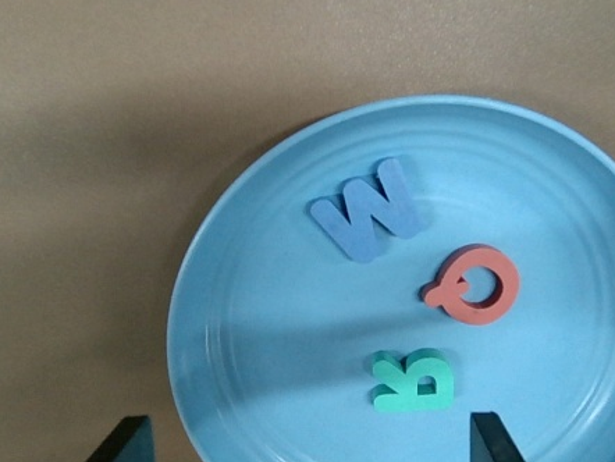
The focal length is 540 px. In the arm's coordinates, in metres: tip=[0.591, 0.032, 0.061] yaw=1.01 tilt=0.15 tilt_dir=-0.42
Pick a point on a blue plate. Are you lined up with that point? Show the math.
Blue plate: at (278, 320)
Where the gripper would land: (317, 330)
Error right in the picture ≈ -0.015 m
Error up in the picture ≈ 0.006 m
Picture right, in the arm's axes = (cos(yaw), sin(yaw)) = (cos(1.01), sin(1.01)) = (0.532, 0.847)
Picture up, in the arm's axes = (-sin(yaw), cos(yaw)) = (-0.847, 0.532)
Move = error right * picture right + error up * picture up = -0.015 * (0.532, 0.847) + 0.006 * (-0.847, 0.532) = (-0.013, -0.010) m
Target = tip + move = (0.591, 0.032) + (-0.013, -0.010) = (0.578, 0.022) m
Length of the move = sqrt((-0.013)^2 + (-0.010)^2) = 0.016 m
Lined up (within 0.02 m)? 0.016 < 0.02, so yes
